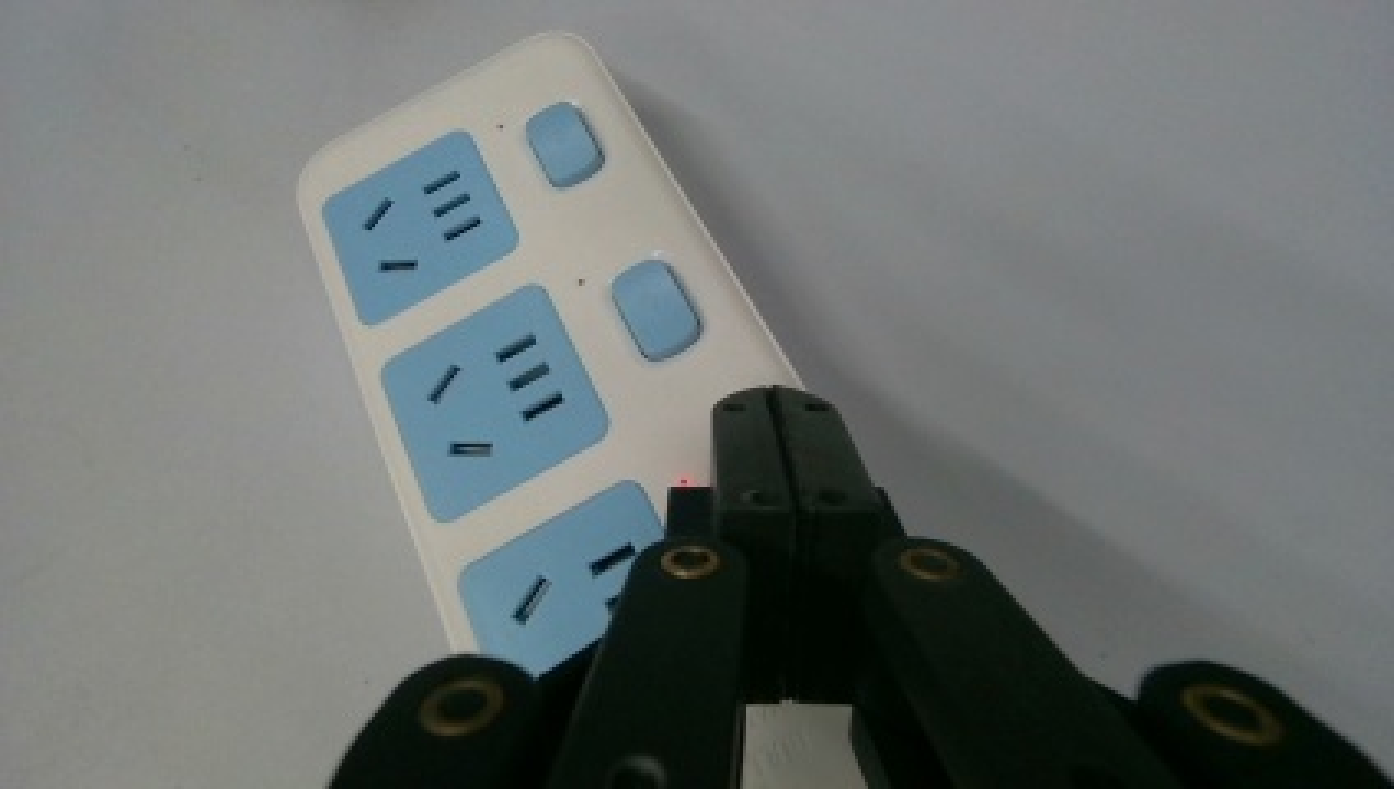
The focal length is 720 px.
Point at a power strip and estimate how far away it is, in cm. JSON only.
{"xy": [553, 330], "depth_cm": 12.6}
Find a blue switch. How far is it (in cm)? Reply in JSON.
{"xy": [567, 156], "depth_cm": 13.7}
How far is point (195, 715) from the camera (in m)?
0.145
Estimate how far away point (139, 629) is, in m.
0.153
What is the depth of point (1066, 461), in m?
0.134
